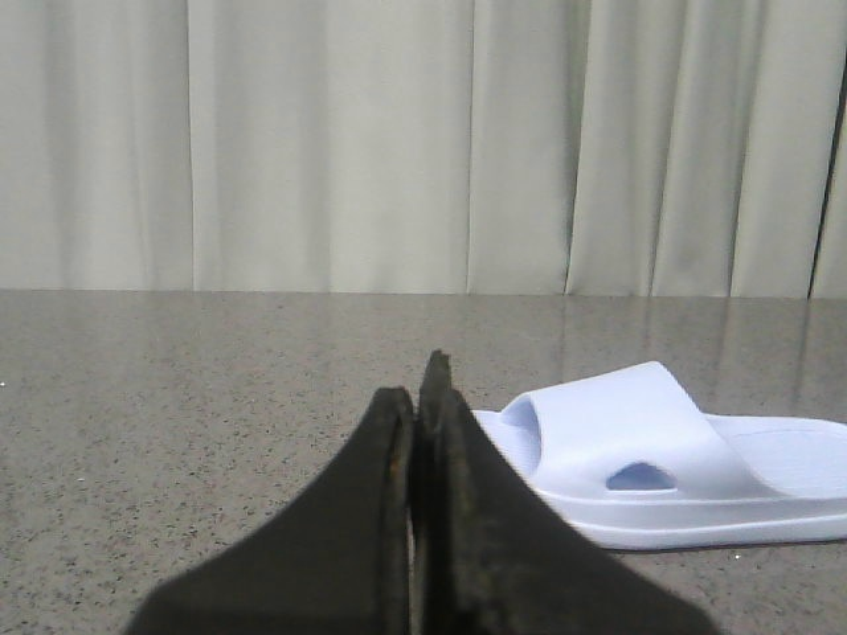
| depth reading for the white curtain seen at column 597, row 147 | 719 mm |
